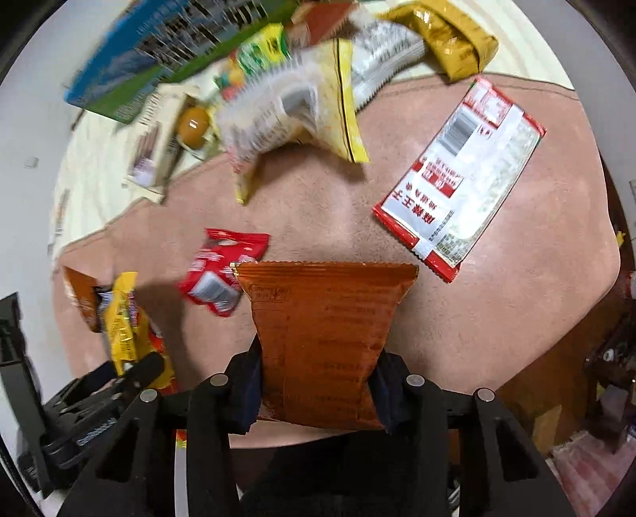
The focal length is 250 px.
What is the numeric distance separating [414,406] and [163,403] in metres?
0.08

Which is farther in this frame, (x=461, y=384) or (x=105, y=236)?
(x=105, y=236)

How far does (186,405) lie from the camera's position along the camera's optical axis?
65 millimetres

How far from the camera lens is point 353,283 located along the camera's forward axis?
0.08 m

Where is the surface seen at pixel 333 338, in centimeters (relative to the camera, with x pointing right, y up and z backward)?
(0.6, -2.4, -8.2)

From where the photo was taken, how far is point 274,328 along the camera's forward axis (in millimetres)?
86

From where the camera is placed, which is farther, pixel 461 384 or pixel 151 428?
pixel 461 384

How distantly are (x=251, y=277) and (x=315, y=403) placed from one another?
0.05 meters

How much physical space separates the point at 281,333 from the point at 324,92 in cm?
13.2

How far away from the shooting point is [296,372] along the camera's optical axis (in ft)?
0.28

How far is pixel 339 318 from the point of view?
0.08 m

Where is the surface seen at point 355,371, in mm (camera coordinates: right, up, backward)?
(14, -36, -81)

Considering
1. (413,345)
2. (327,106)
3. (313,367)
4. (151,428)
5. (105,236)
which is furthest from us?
(105,236)

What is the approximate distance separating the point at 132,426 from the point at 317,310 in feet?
0.25

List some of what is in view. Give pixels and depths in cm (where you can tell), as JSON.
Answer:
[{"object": "brown pouch", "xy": [322, 334], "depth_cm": 8.3}, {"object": "red-and-white packet", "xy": [461, 179]}, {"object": "blue-green box", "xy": [151, 51]}, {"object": "small red packet", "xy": [222, 270]}]

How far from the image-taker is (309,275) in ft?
0.28

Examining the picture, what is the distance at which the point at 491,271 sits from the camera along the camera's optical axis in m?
0.13

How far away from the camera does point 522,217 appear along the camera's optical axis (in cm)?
12.4
